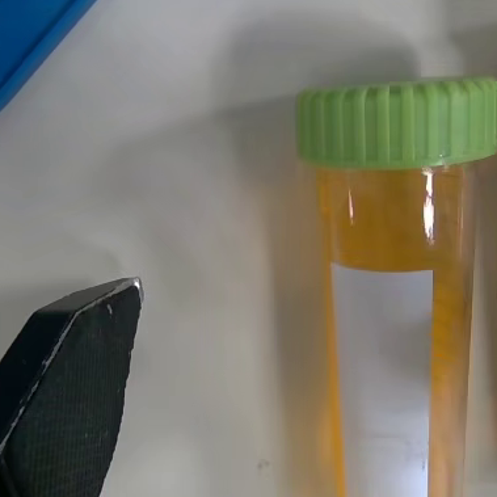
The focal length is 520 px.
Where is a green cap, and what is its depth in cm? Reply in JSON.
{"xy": [429, 123], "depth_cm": 8.3}
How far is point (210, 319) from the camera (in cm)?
11.7
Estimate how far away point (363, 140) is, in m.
0.09
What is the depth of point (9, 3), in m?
0.09
